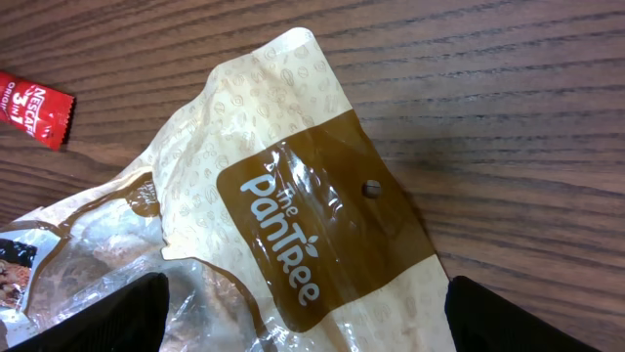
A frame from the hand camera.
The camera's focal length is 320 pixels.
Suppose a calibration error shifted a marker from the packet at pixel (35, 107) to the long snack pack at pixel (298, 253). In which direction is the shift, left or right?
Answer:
Right.
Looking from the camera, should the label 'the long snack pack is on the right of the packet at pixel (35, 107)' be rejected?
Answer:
No.
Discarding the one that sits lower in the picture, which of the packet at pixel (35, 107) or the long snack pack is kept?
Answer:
The packet.
